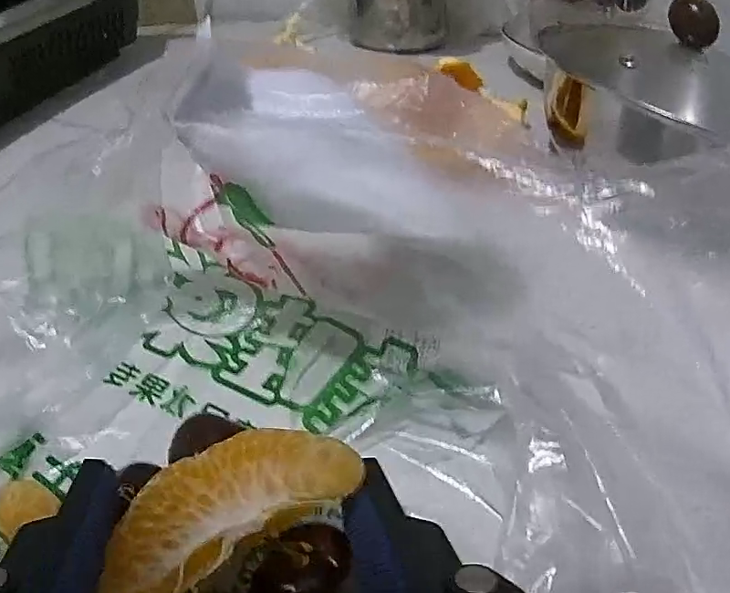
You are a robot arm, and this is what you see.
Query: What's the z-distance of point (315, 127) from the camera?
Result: 13.4 centimeters
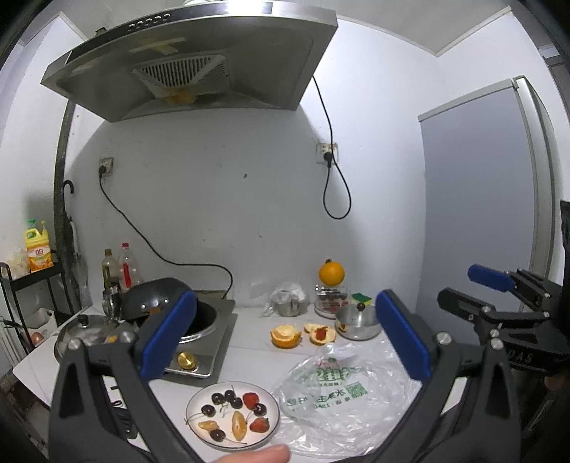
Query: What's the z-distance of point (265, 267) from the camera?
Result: 86.9 centimeters
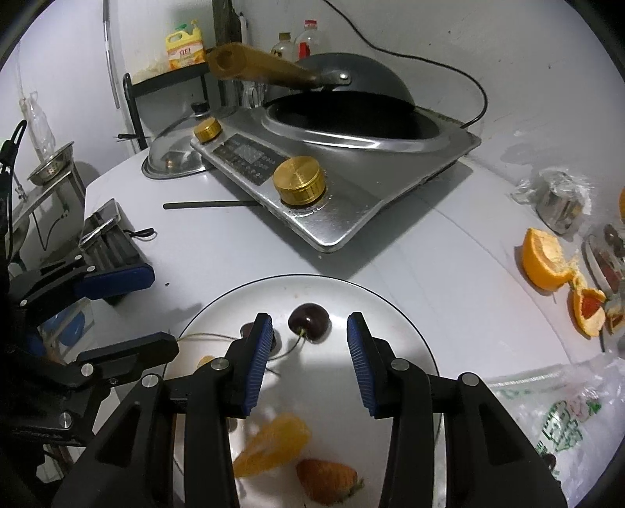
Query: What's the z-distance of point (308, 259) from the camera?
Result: 23.9 centimeters
